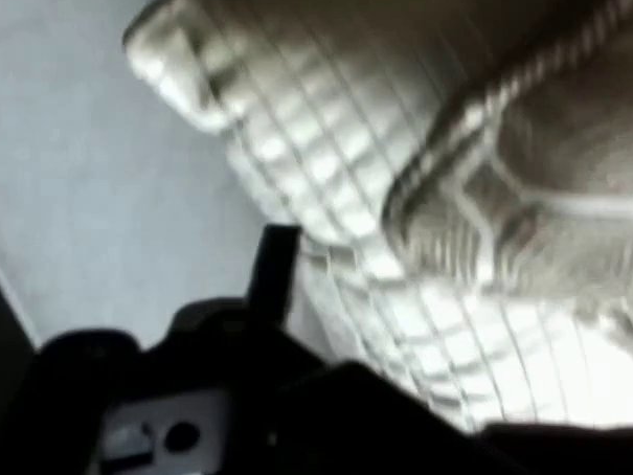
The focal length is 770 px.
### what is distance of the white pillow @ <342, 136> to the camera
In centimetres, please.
Approximately 23.0 cm

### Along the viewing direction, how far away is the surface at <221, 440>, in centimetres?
Approximately 12.0 cm

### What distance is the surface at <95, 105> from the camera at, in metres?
Approximately 0.428 m

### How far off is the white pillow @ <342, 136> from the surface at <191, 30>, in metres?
Approximately 0.054 m

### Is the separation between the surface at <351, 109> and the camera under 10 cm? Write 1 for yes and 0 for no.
0

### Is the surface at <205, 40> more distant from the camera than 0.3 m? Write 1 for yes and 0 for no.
0

